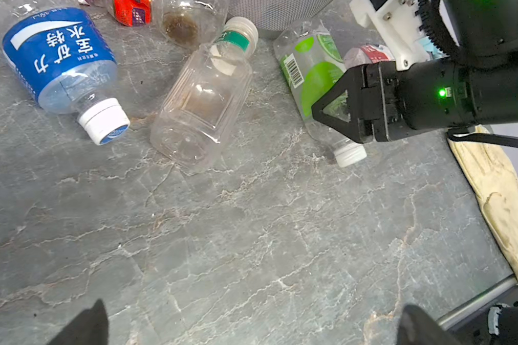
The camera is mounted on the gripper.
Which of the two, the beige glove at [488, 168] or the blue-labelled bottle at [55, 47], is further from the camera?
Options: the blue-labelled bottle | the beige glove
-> the beige glove
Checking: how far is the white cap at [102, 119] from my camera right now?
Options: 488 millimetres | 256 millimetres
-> 256 millimetres
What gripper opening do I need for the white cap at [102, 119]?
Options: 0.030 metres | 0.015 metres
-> 0.030 metres
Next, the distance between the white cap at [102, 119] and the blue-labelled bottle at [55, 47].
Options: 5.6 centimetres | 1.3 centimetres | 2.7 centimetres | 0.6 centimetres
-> 5.6 centimetres
